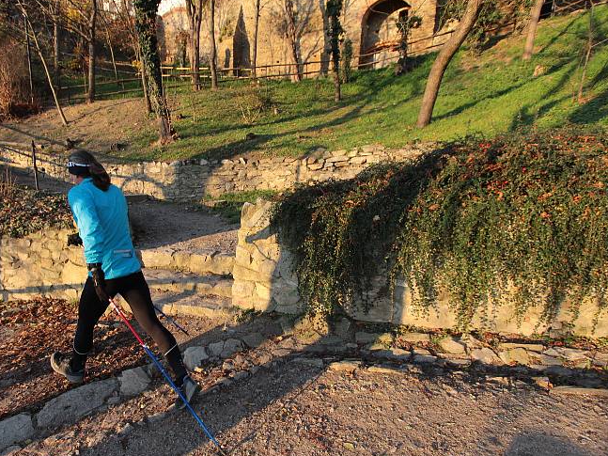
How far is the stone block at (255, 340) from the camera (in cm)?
382.0
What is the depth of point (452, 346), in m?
3.418
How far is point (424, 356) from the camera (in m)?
3.360
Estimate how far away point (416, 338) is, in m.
3.592
